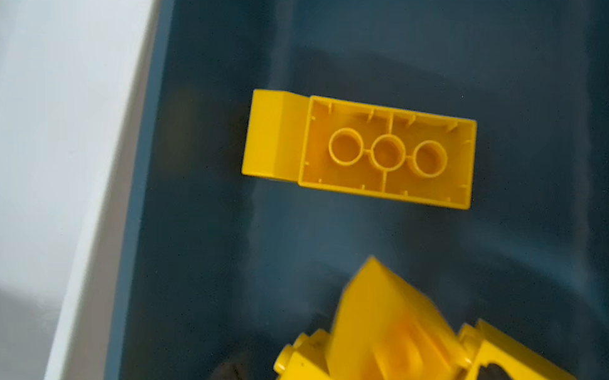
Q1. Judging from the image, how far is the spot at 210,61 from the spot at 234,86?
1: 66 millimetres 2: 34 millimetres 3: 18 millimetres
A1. 3

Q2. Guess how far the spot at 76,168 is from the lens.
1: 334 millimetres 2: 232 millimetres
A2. 2

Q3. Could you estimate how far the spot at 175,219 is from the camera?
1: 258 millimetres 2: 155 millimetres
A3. 2

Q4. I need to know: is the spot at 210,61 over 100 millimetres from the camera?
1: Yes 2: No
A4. 1

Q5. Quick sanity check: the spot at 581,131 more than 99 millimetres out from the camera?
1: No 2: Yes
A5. 2

